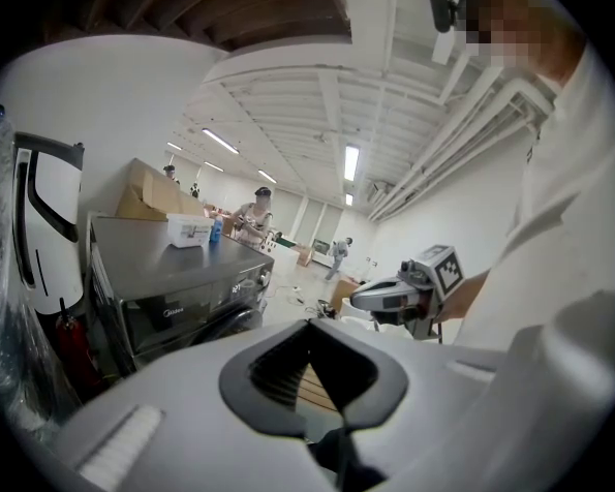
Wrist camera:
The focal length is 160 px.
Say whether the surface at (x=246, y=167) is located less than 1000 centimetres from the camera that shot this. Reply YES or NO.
YES
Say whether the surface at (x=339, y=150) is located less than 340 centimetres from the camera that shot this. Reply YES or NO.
YES
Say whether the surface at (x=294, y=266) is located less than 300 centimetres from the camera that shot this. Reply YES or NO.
NO
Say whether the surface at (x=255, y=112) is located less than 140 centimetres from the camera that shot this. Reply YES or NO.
NO
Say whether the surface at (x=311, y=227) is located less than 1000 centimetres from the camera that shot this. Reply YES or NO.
YES
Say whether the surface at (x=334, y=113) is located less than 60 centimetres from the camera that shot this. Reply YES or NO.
NO
